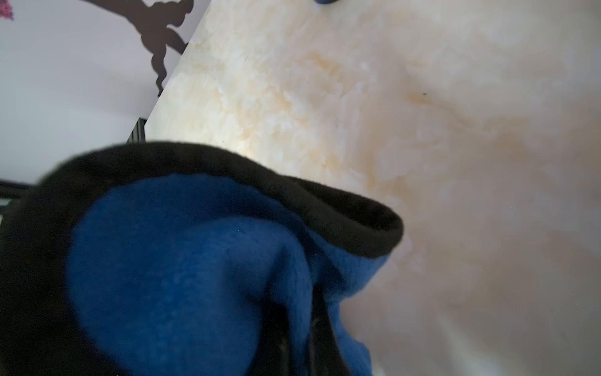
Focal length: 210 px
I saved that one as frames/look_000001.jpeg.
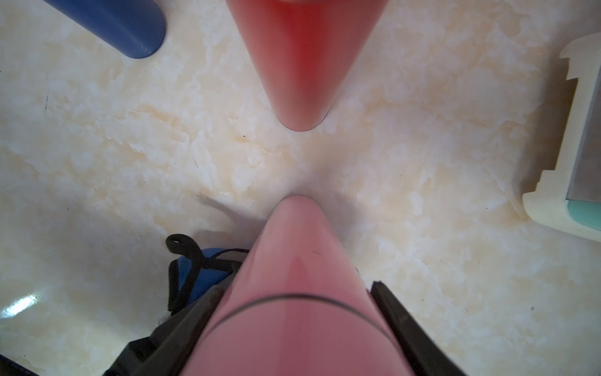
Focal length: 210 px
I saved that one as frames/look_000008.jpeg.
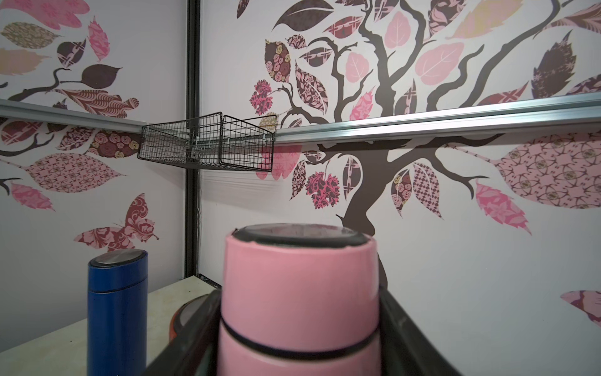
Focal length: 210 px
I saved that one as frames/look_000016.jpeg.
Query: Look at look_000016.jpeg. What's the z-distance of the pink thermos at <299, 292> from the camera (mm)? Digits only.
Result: 64
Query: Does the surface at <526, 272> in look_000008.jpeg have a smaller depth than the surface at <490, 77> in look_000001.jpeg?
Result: Nope
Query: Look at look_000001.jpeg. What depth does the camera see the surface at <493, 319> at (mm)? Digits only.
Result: 110
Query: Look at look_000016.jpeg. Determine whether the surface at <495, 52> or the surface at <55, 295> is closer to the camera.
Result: surface at <495, 52>
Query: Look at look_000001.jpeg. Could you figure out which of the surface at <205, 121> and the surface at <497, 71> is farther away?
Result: surface at <205, 121>
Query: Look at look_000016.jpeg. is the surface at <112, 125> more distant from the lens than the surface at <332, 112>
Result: Yep
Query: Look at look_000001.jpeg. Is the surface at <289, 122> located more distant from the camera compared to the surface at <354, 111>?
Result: Yep
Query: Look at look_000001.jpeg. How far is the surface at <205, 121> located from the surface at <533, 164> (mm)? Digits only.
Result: 352
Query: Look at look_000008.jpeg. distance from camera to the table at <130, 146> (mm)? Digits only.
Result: 256
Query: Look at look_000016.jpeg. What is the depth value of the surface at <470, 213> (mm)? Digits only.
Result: 335
